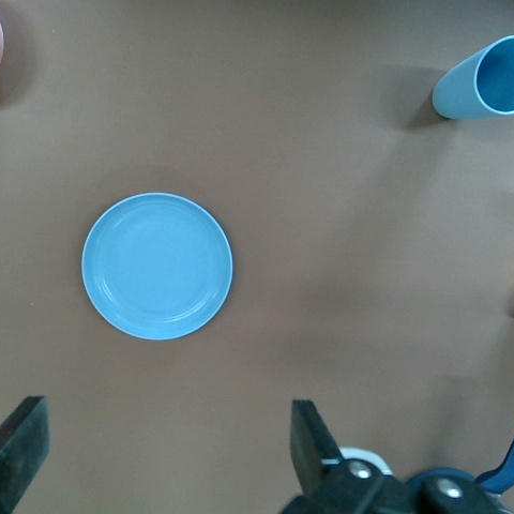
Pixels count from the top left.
Edge to edge, the blue plate at <156, 259> spans 0.201 meters.
